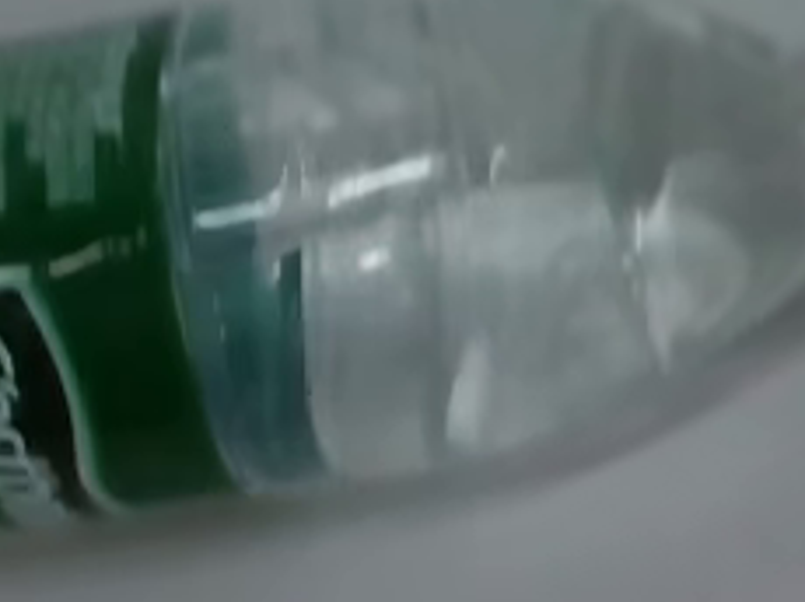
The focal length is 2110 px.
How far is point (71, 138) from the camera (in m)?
0.23
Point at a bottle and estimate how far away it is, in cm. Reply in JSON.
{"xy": [334, 236], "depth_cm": 23.1}
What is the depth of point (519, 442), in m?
0.27
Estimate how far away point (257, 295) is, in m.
0.23
